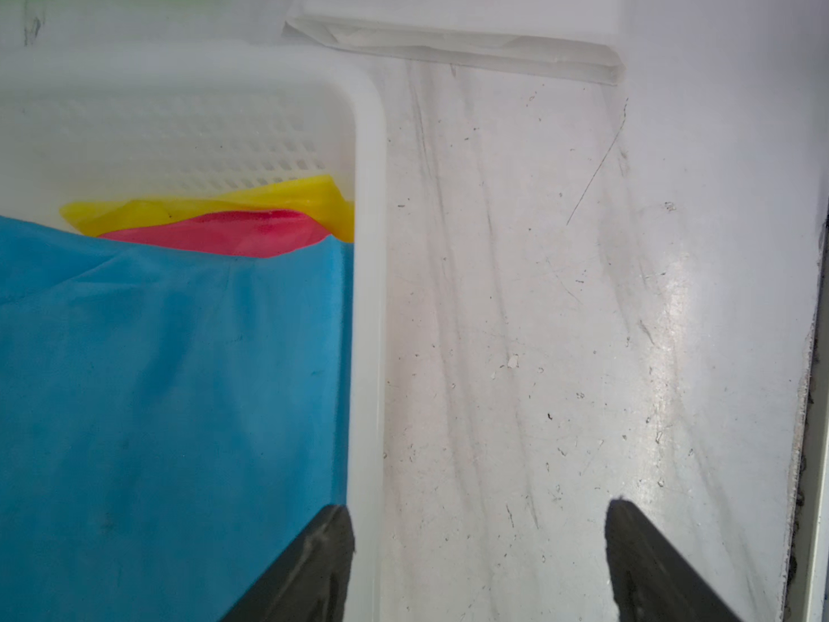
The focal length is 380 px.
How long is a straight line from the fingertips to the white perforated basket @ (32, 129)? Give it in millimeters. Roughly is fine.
283
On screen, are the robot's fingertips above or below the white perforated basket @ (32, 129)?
below
